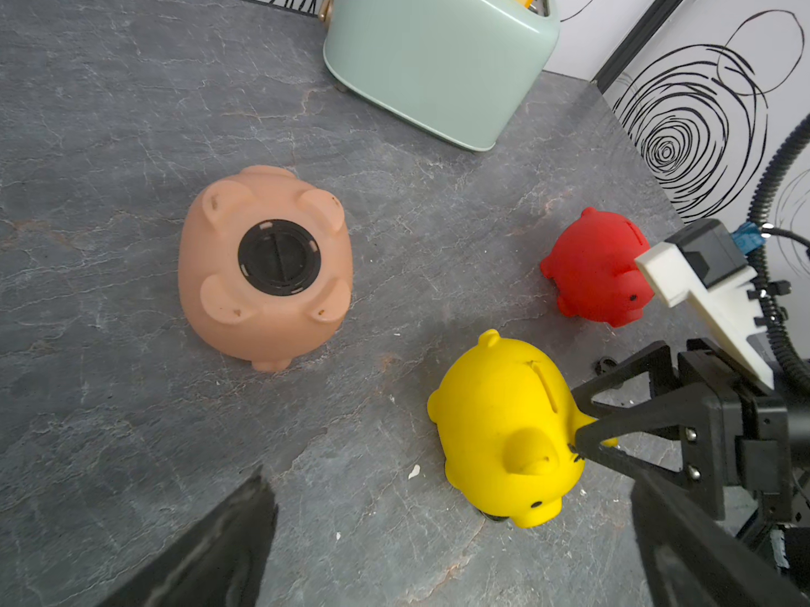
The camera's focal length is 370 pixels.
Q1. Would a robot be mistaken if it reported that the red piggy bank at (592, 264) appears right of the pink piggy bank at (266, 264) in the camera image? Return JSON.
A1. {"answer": "no"}

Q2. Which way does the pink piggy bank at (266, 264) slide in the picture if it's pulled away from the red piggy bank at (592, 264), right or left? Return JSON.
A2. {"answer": "left"}

